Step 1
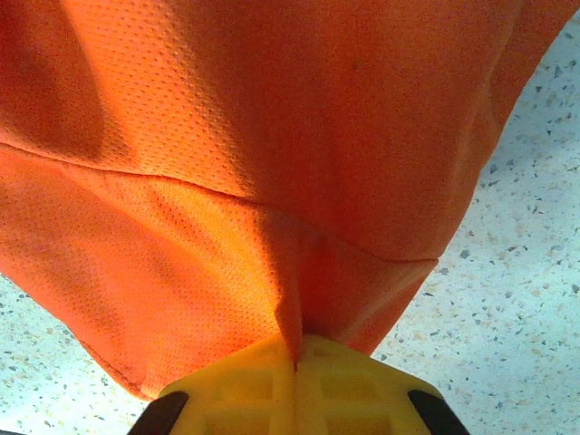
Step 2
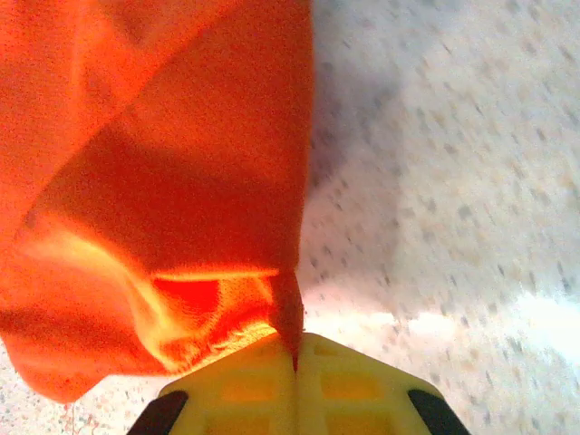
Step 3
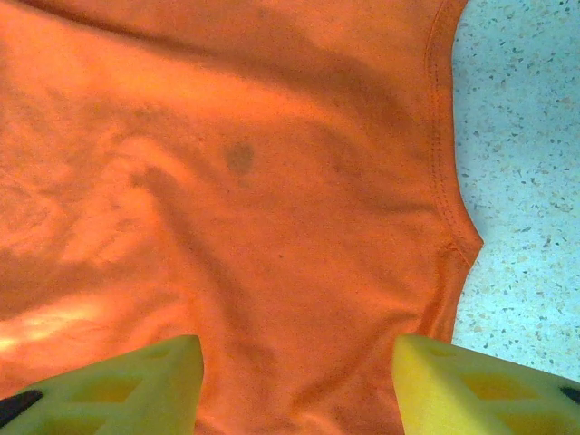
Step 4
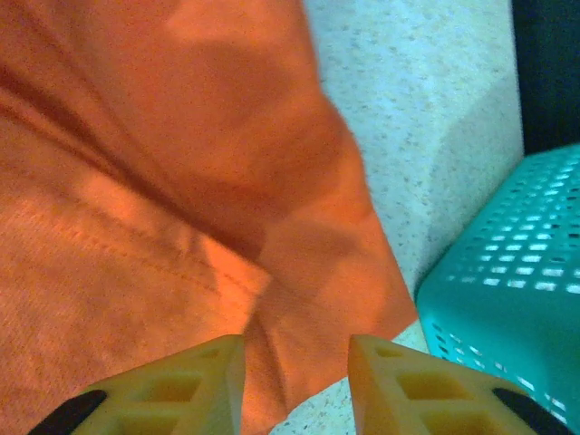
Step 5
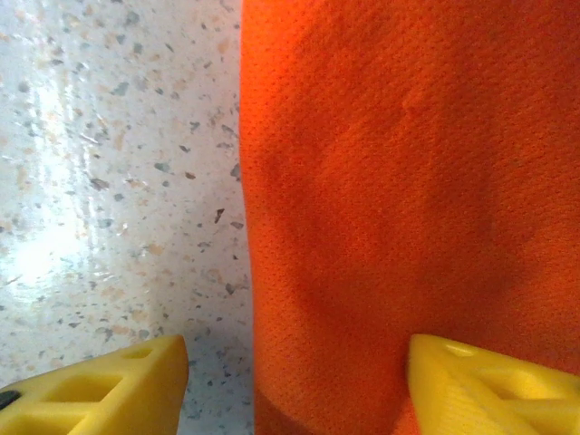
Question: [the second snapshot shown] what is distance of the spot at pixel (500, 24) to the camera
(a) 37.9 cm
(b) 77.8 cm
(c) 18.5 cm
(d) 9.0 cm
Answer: d

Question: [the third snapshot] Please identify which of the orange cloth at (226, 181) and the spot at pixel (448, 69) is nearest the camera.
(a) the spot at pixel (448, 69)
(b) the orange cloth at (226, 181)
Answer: a

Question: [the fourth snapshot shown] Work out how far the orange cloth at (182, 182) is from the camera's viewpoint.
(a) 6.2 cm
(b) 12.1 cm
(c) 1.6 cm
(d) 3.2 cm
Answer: b

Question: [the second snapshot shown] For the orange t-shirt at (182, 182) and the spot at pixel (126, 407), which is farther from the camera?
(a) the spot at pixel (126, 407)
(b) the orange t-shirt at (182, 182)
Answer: a

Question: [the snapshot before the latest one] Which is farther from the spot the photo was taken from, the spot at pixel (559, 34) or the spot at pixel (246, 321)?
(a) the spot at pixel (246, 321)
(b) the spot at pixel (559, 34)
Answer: b

